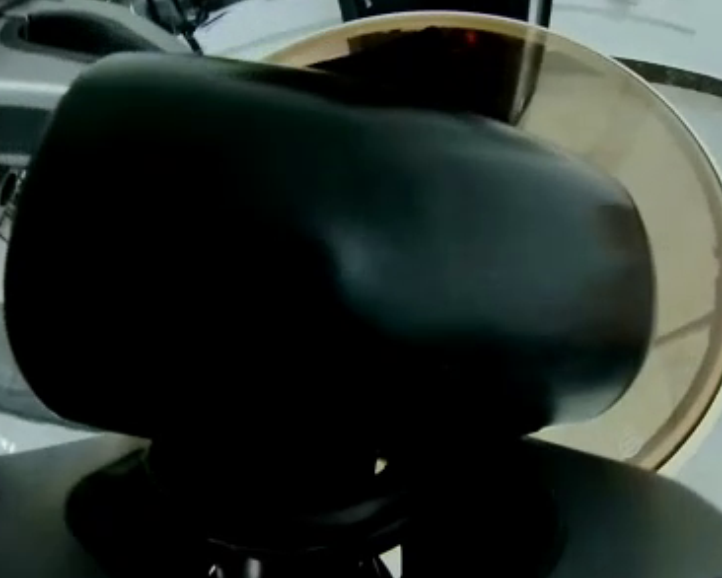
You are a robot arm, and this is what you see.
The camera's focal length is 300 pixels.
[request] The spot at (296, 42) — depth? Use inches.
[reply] ~14.3 in
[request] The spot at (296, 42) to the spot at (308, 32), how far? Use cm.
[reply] ~66.8 cm
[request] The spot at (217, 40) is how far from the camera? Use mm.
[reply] ~777 mm
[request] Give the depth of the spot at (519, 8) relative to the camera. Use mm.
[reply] ~430 mm
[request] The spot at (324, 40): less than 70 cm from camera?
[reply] Yes
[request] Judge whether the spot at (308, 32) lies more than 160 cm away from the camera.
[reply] No
